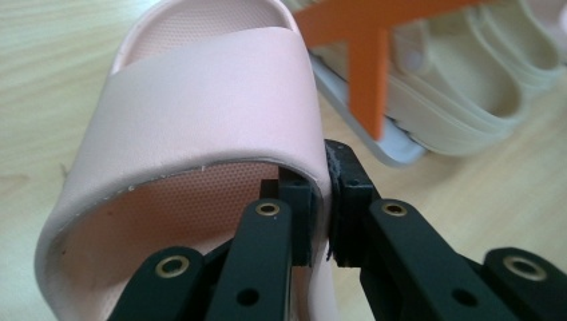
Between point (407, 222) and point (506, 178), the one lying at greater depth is point (506, 178).
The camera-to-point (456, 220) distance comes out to 25 centimetres.
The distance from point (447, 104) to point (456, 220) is 10 centimetres.
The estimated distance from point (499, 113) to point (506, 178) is 9 centimetres.
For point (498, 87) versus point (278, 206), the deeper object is point (498, 87).
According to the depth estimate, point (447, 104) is 21 centimetres from the camera.
